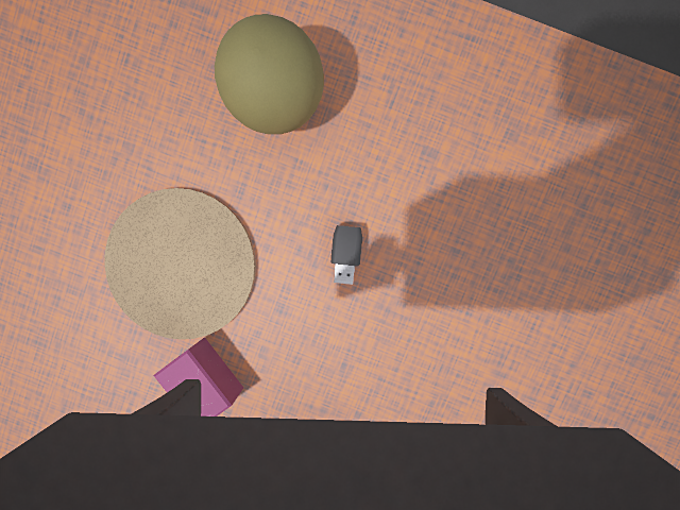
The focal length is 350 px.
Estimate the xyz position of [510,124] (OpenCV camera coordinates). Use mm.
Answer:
(103, -79, 211)

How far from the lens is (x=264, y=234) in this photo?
0.727 ft

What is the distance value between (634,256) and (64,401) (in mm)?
382

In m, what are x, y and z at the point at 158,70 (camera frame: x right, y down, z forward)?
(-0.112, -0.114, 0.215)

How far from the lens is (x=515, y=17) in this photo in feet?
0.674

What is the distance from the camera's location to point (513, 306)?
0.721 feet

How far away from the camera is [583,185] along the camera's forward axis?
8.35 inches

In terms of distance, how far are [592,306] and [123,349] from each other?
30.4 cm

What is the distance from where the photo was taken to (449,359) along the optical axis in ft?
0.735

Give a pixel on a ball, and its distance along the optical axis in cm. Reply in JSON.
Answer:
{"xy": [269, 73], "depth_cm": 16.0}

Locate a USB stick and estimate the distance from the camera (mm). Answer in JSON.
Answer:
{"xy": [345, 253], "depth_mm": 210}

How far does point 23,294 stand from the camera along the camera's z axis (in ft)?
0.757

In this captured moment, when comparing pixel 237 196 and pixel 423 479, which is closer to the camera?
pixel 423 479

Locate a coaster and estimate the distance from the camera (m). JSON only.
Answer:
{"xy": [180, 264], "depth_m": 0.221}

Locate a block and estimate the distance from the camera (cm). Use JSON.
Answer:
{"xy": [209, 373], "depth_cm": 20.8}

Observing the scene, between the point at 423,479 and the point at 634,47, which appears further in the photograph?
the point at 634,47

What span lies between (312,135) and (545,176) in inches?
5.70

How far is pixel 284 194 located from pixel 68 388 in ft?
0.645

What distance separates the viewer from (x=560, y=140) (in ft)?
0.690

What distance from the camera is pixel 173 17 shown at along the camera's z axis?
213mm
